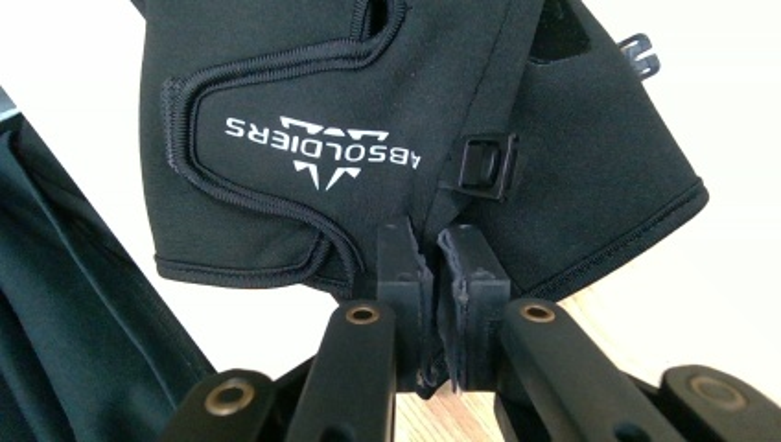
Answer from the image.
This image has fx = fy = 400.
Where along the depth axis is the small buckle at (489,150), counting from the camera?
Estimated at 79mm.
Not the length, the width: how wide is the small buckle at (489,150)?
Maybe 11mm.
